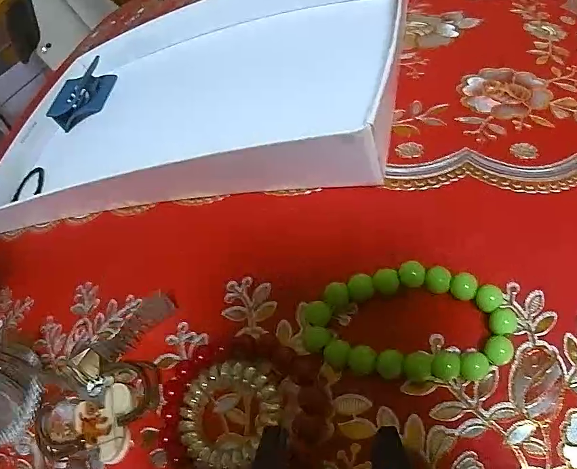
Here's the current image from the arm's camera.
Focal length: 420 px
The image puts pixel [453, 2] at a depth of 10 inches.
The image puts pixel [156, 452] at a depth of 6 inches.
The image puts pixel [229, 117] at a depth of 10 inches.
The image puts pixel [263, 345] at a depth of 6 inches.
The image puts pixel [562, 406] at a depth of 4 inches.
